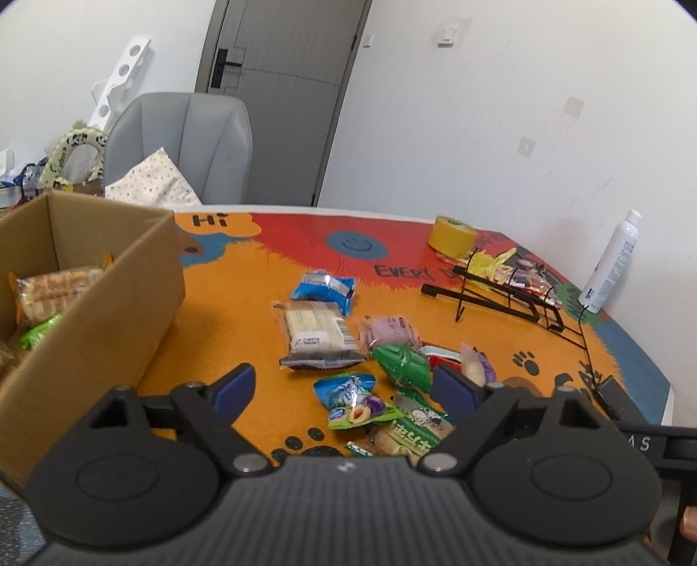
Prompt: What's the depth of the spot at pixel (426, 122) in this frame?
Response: It's roughly 115.7 cm from the lens.

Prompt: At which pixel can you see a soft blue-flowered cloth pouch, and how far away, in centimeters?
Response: This image doesn't seem to have a soft blue-flowered cloth pouch in it.

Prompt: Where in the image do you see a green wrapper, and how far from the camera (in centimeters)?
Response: (403, 364), 24.4 cm

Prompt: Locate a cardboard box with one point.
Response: (109, 305)

